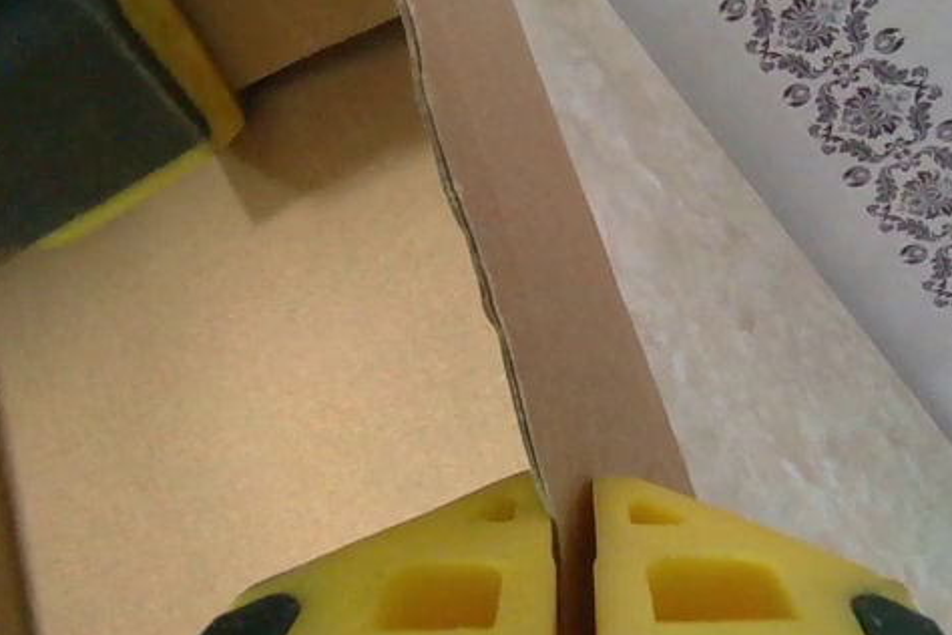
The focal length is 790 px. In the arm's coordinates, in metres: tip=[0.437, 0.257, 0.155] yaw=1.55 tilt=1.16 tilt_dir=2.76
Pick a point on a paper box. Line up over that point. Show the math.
Paper box: at (227, 388)
Going straight down, the gripper lands at: (182, 620)
Offset right in the image ≈ -0.021 m (measured parallel to the ground, though from here the point appears right of the landing spot)
Offset up in the image ≈ 0.033 m
Image right, in the arm's axes = (cos(yaw), sin(yaw)) = (cos(1.55), sin(1.55)) = (0.021, 1.000)
Image up, in the arm's axes = (-sin(yaw), cos(yaw)) = (-1.000, 0.021)
Move = offset right × image right + offset up × image up = -0.021 × (0.021, 1.000) + 0.033 × (-1.000, 0.021) = (-0.033, -0.020) m
Goal = tip + move = (0.437, 0.257) + (-0.033, -0.020) = (0.404, 0.237) m
Length of the move = √((-0.033)² + (-0.020)²) = 0.039 m
Lined up before moving (within 0.02 m)? 0.039 ≥ 0.02, so no
